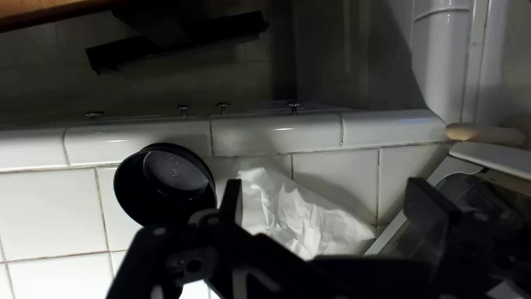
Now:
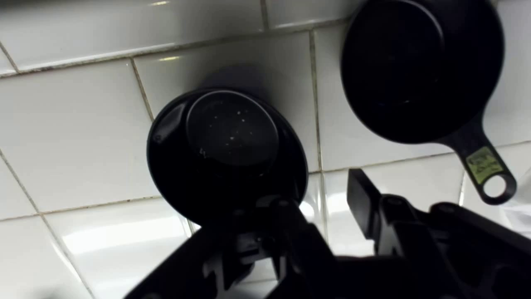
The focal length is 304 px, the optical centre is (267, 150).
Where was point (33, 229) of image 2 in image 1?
out of view
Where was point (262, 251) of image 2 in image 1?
on the gripper
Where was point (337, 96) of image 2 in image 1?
[114, 204]
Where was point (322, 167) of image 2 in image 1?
[109, 248]
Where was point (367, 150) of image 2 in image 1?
hidden
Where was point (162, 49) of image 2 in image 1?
[5, 172]
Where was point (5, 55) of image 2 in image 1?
out of view
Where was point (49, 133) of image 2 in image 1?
out of view
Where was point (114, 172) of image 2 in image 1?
out of view
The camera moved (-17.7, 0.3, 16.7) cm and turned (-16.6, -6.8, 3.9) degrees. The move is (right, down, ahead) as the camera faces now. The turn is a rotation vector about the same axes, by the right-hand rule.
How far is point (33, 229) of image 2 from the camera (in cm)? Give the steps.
Same point in image 1: out of view, so can't triangulate
Depth ≈ 24.8 cm
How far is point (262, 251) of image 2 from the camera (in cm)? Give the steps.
Same point in image 1: it moves with the camera, so can't triangulate
Depth ≈ 12.1 cm
